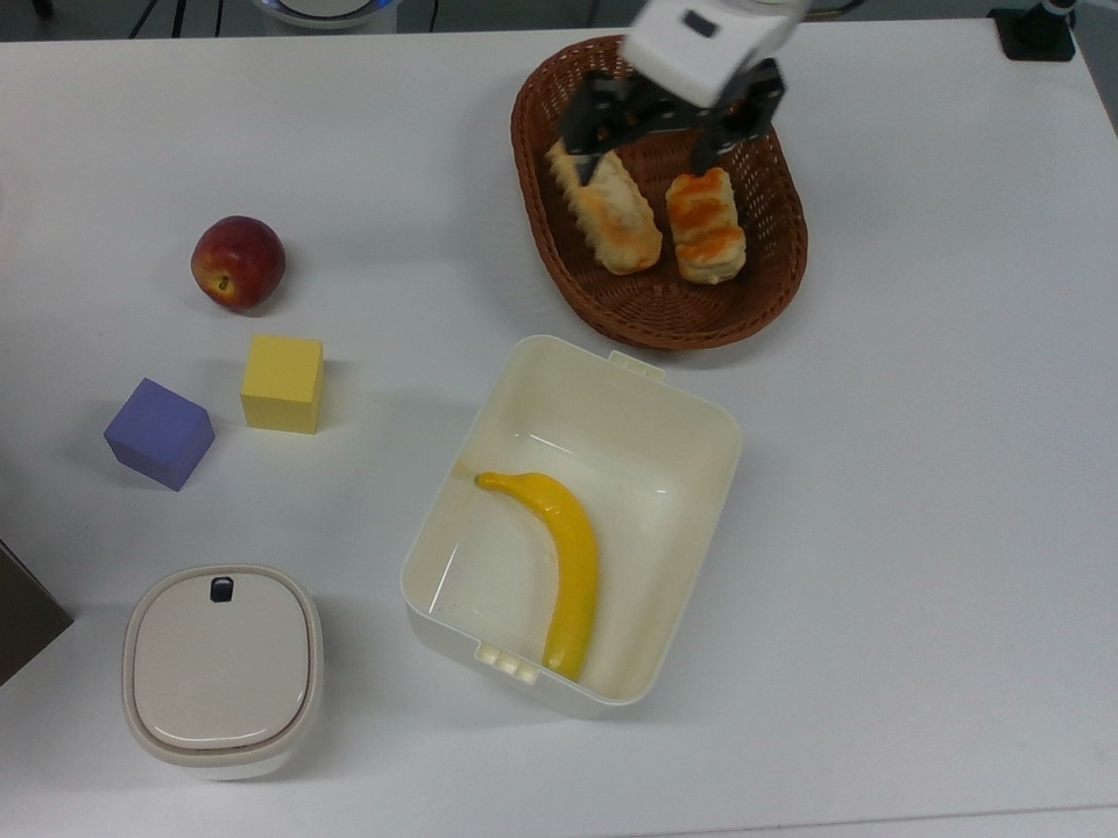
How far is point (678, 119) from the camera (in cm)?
72.7
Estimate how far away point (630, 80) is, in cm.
70.6
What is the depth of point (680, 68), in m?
0.591
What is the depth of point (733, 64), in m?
0.589
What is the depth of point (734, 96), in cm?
67.3
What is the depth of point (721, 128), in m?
0.735
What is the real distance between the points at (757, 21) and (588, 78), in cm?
13.5
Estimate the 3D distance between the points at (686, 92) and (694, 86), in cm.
0.8
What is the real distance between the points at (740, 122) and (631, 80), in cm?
10.7
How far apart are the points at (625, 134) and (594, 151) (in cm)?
2.9
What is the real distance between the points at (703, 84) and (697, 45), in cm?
2.3
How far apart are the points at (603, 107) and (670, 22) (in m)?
0.107
